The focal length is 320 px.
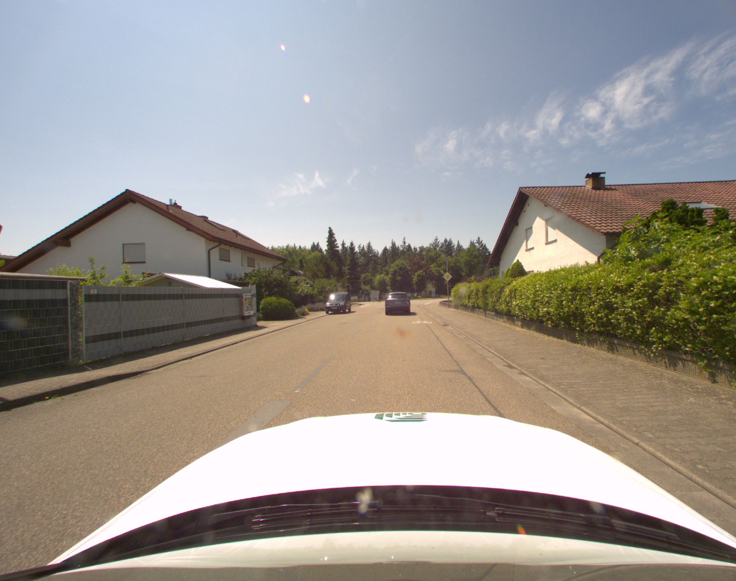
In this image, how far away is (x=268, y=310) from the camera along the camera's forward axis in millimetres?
20838

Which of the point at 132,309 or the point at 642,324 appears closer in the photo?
the point at 642,324

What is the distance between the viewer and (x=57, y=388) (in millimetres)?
5895

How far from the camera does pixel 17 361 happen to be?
7064mm

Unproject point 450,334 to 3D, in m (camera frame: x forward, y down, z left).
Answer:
(11.47, 1.58, -3.05)

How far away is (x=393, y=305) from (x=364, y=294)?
48363mm

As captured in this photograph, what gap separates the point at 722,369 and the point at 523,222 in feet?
59.5

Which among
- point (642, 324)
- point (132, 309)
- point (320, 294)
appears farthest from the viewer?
point (320, 294)

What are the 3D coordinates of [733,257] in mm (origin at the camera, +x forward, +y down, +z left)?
(4183, -473, -5340)

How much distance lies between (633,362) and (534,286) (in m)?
4.35

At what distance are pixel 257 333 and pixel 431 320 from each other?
8703mm

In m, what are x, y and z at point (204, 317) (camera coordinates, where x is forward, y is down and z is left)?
(13.00, 1.06, 6.25)

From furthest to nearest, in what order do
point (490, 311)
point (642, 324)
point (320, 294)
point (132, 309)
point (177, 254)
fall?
point (320, 294) → point (177, 254) → point (490, 311) → point (132, 309) → point (642, 324)

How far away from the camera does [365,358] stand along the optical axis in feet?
24.8

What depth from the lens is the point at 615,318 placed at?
6117 millimetres

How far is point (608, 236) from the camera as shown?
1208 centimetres

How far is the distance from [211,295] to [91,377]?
7.05 meters

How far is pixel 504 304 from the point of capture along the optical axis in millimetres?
12780

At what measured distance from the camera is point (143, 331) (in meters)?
10.0

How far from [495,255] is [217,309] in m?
20.4

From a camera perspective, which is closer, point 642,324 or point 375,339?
point 642,324

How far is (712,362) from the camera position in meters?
4.23

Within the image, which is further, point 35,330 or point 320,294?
point 320,294
